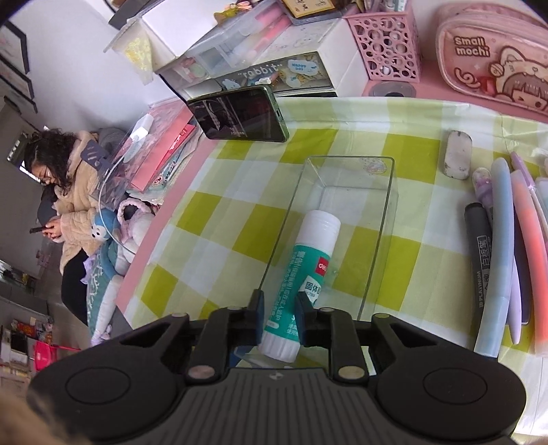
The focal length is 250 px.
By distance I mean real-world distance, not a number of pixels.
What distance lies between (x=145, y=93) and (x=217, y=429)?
2.629 feet

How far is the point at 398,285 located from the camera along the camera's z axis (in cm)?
16.5

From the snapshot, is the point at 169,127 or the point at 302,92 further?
the point at 169,127

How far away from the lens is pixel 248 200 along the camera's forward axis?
0.896 feet

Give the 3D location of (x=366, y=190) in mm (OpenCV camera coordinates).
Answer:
(80, -41, 211)

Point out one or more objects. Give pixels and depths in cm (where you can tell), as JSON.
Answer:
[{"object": "pink pencil case", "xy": [493, 62]}, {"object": "phone", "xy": [240, 116], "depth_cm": 29.1}, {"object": "box", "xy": [384, 219]}, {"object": "glue stick", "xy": [305, 270], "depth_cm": 17.2}, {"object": "black marker", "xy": [481, 253], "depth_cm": 12.8}, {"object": "eraser", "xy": [457, 154], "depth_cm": 16.9}]

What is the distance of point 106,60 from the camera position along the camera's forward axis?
0.470 meters

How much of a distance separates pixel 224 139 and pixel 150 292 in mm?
240

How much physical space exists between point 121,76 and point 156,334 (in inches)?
31.52

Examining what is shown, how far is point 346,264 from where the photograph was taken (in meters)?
0.192

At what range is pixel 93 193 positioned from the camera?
555mm

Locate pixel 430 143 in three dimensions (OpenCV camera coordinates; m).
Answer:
(0.146, -0.089, 0.197)

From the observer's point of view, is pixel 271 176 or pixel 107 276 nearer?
pixel 271 176

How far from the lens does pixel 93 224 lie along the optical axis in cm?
68.4

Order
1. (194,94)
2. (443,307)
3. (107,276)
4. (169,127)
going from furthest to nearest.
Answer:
(107,276) → (169,127) → (194,94) → (443,307)

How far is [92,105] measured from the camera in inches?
30.78

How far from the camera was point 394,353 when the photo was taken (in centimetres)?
6.2

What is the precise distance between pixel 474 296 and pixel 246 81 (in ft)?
1.001
